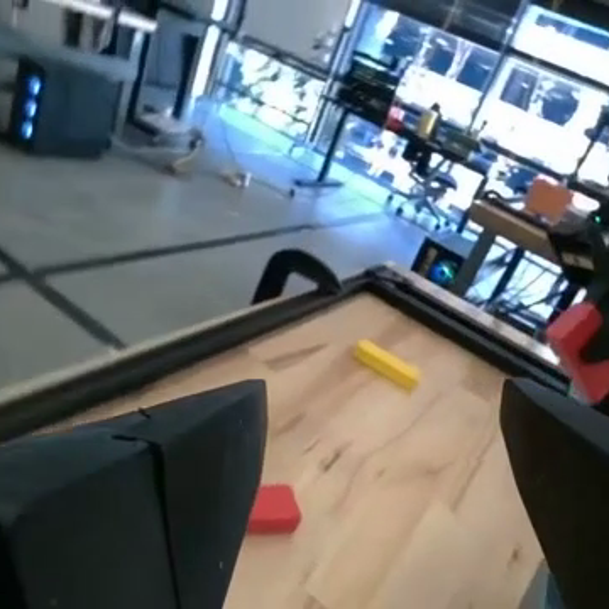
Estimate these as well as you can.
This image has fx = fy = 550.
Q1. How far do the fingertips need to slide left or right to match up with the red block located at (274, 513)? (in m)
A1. left 0.050

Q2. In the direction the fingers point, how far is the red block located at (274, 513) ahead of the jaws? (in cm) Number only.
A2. 19.0

